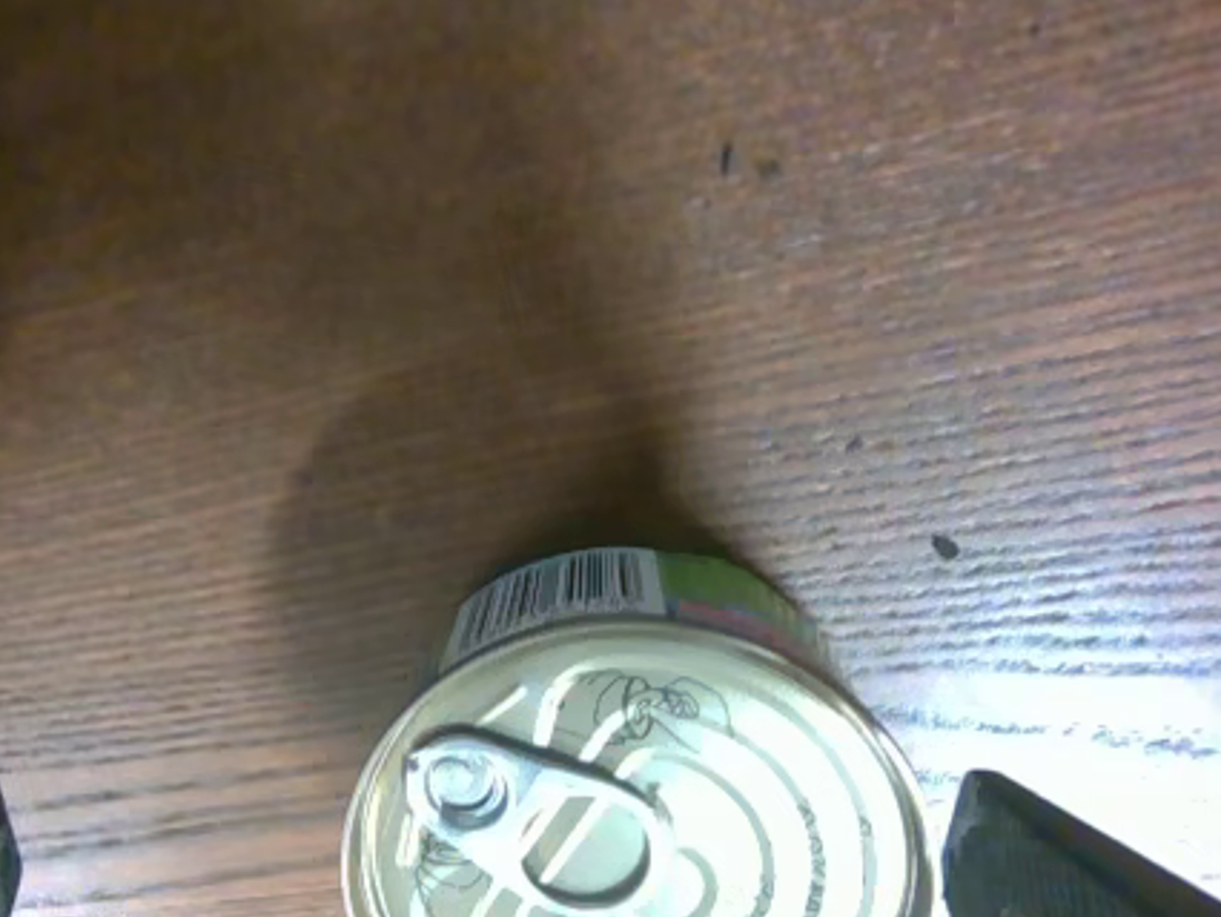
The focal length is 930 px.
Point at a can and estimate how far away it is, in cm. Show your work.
Location: (631, 829)
Opposite edges: (365, 773), (910, 773)
Span in pixels = 910 - 365 = 545 px
Real span ~ 6.8 cm
Distance from the camera = focal length * real span / span in pixels = 930 * 6.8 / 545 = 11.6 cm
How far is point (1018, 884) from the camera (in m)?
0.08
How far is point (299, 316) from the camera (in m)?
0.14
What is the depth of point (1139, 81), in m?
0.12
